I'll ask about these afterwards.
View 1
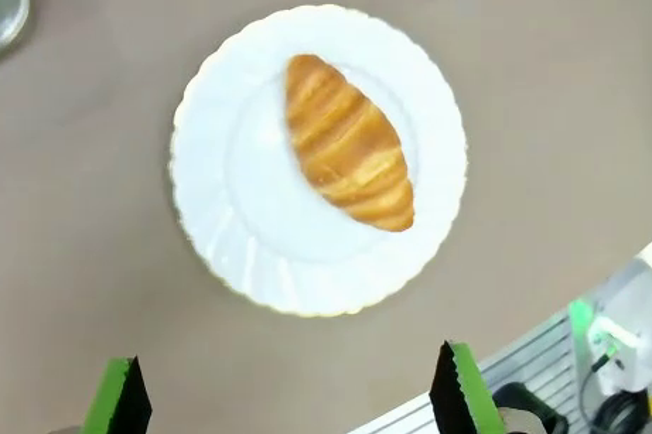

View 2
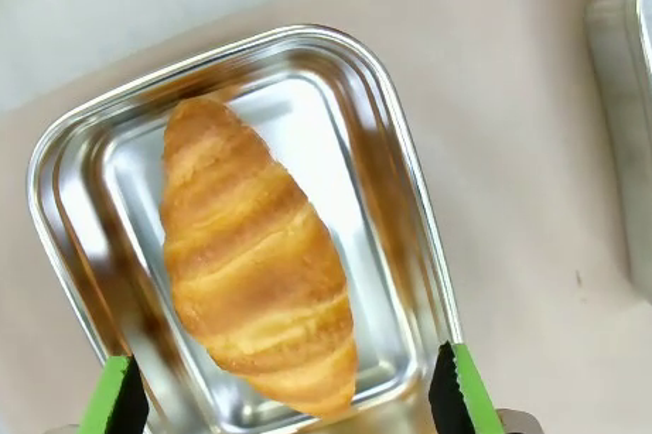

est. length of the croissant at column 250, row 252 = 13.0 cm
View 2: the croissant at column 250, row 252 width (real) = 6.2 cm
